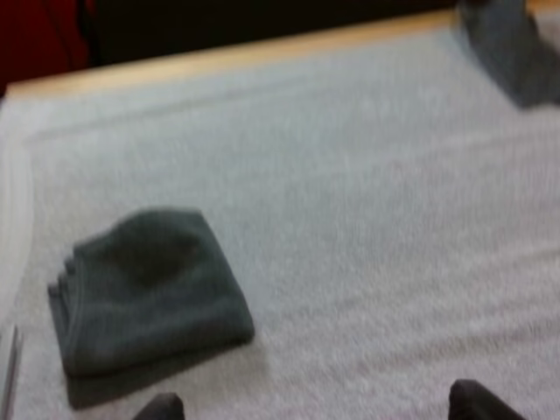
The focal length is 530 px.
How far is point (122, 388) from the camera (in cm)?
38.0
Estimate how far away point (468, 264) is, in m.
0.423
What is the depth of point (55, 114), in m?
0.562
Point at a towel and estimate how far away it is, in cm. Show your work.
Position in the image: (146, 293)
Endpoints: (57, 335), (227, 263)
Size in pixels = √((227 - 57)² + (335 - 263)²) = 185 px
Real size ≈ 13.7 cm
Depth = focal length × real size / size in pixels = 530 × 13.7 / 185 = 39.2 cm
